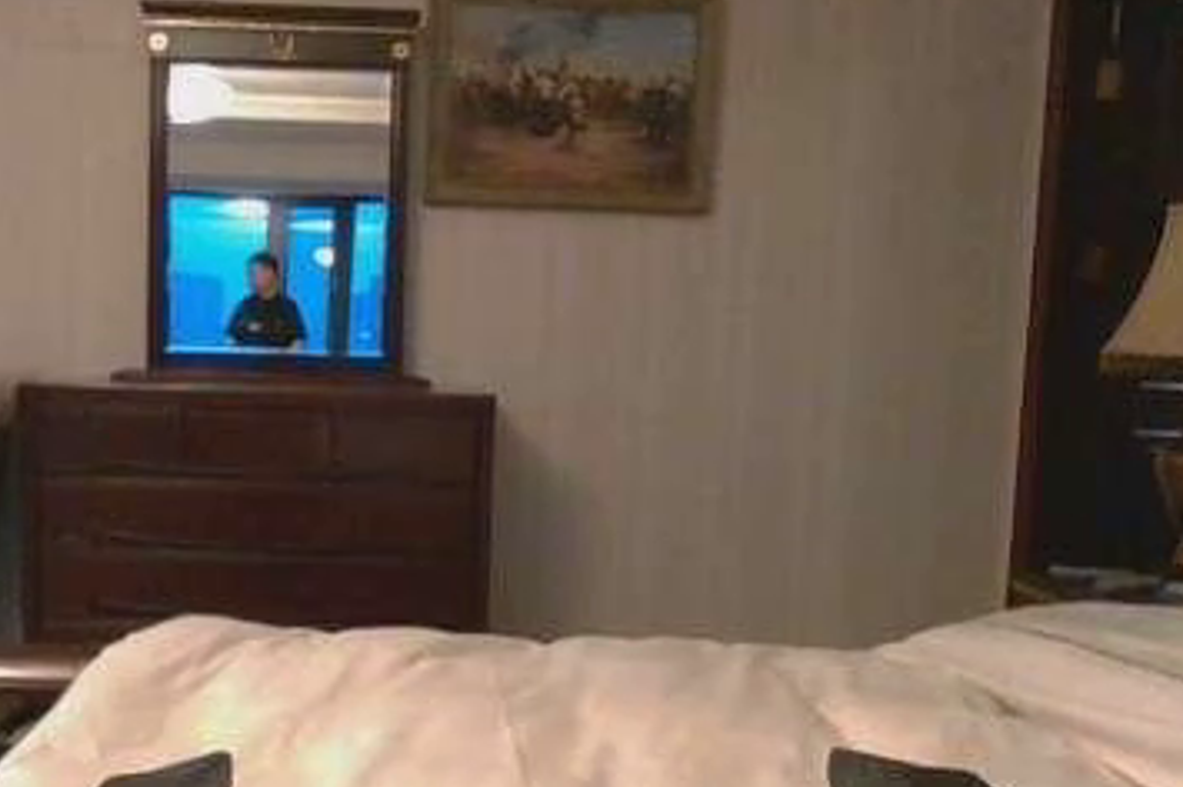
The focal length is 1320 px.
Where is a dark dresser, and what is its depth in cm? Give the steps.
Position in the image: (304, 501)
Opposite edges: (24, 513), (488, 513)
Size in pixels = 488 - 24 = 464 px
Actual size: about 110.6 cm
Depth = focal length * actual size / size in pixels = 1320 * 110.6 / 464 = 314.6 cm
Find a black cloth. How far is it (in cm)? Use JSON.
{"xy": [268, 325], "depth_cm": 355.7}
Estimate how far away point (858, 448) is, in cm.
373.9
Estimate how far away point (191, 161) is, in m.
3.494
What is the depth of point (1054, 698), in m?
1.431
